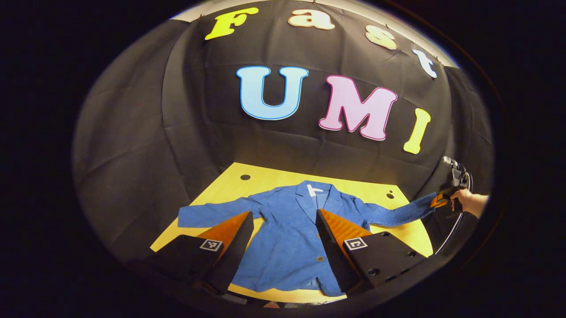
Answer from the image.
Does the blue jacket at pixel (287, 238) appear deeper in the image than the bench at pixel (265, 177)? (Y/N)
N
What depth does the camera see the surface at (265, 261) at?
Around 31.8 cm.
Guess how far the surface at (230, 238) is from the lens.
About 8.7 cm from the camera.
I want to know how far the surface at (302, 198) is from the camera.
Roughly 60.5 cm from the viewpoint.
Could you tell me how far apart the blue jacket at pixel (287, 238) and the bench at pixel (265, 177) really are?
That's roughly 40.1 cm.
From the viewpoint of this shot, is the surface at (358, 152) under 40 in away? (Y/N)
Y
